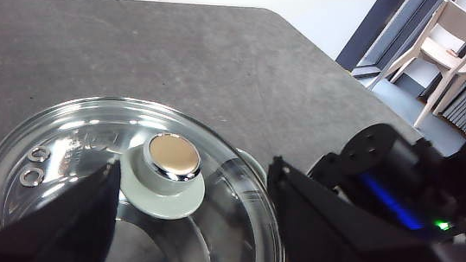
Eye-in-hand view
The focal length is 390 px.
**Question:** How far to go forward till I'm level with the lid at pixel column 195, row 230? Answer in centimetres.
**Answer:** 18.8 cm

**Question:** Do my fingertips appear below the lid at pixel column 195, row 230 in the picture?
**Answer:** no

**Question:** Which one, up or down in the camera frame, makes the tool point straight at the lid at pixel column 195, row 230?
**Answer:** down

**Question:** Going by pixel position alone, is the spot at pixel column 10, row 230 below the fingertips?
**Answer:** yes

